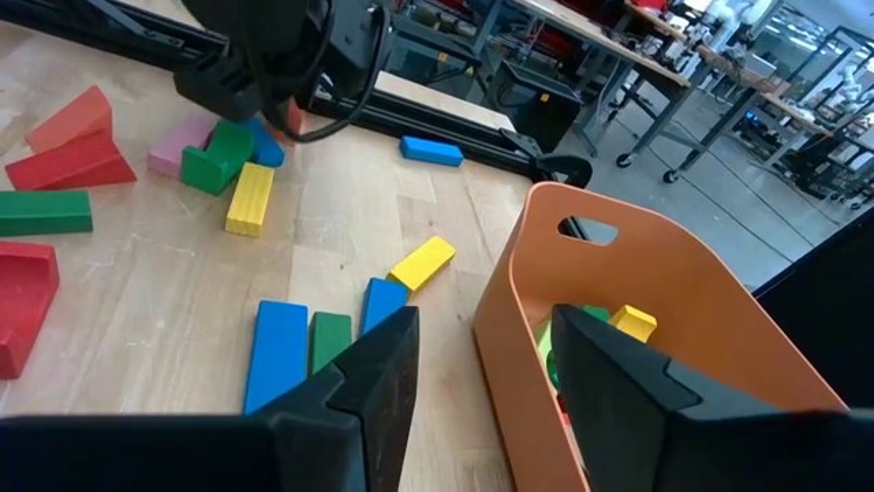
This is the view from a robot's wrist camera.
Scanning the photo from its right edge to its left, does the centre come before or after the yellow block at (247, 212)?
Before.
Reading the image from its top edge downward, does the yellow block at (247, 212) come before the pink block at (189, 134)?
No.
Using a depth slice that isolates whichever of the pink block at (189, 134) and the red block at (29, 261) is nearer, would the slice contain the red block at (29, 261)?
Yes.
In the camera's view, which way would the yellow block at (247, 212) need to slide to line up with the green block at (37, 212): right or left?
Left.
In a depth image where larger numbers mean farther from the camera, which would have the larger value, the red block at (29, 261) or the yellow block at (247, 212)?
The yellow block.
